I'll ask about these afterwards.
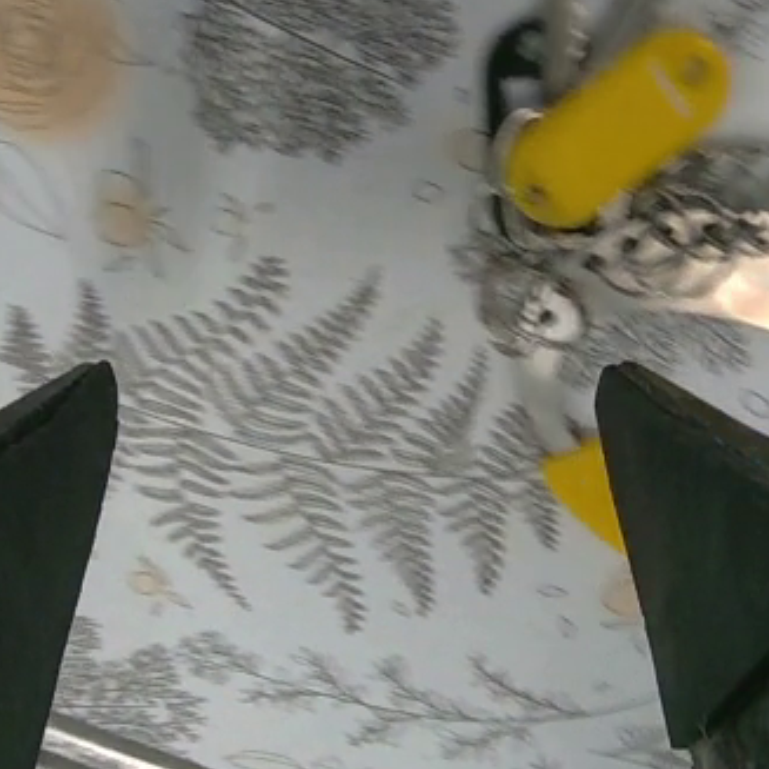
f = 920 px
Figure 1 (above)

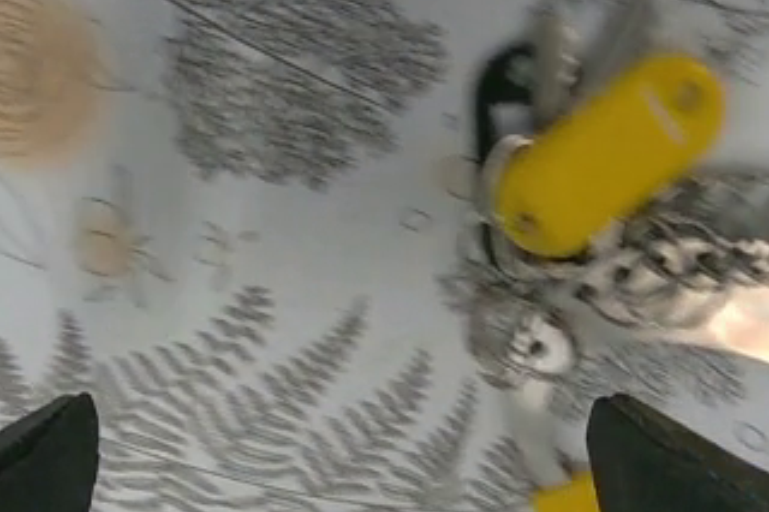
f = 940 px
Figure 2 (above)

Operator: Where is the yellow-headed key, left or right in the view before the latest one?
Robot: Right
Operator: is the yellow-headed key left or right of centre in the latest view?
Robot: Right
